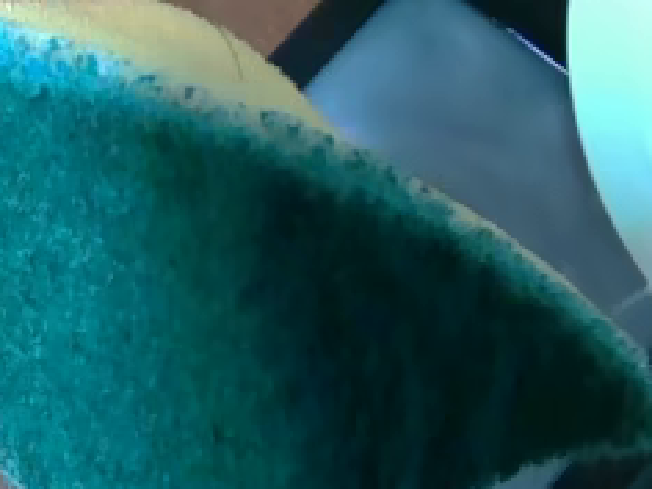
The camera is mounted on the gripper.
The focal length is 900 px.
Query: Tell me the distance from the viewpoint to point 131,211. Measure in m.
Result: The camera is 0.060 metres from point 131,211.
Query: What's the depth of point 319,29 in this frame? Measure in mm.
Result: Estimated at 363 millimetres.
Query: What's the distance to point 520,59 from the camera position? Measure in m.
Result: It's roughly 0.394 metres from the lens.
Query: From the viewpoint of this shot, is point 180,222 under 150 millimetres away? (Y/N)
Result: Y
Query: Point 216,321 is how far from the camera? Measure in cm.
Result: Roughly 6.1 centimetres from the viewpoint.
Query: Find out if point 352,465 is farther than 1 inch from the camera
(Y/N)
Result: Y
